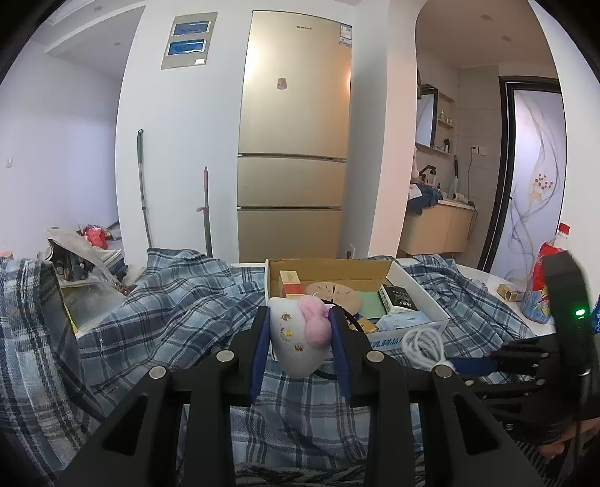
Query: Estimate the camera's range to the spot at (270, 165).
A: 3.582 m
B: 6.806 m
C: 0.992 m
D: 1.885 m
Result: C
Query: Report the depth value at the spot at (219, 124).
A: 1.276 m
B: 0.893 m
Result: A
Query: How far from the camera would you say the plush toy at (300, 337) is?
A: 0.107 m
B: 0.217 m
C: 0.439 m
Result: A
